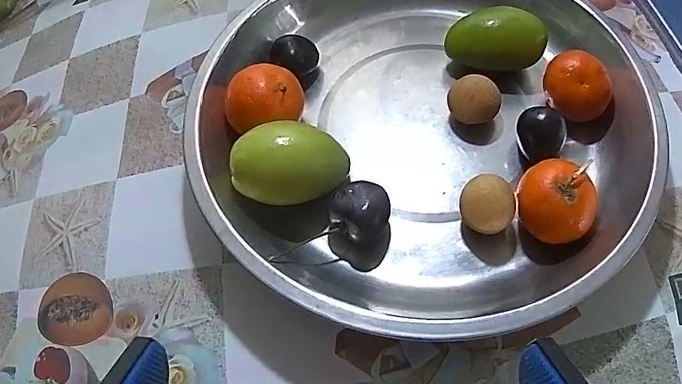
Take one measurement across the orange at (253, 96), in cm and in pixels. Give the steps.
Real size ~ 3.8 cm
Opposite edges: (224, 104), (299, 86)
Apparent size = sqrt((299 - 224)**2 + (104 - 86)**2) = 77 px
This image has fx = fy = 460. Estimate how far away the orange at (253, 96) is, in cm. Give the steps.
Distance from the camera = focal length * real size / apparent size = 460 * 3.8 / 77 = 22.7 cm
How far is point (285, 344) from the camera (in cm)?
19.1
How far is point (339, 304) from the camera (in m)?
0.163
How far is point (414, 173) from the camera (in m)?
0.219
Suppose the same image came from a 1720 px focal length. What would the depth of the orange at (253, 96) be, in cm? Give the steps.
Distance from the camera = focal length * real size / apparent size = 1720 * 3.8 / 77 = 84.9 cm
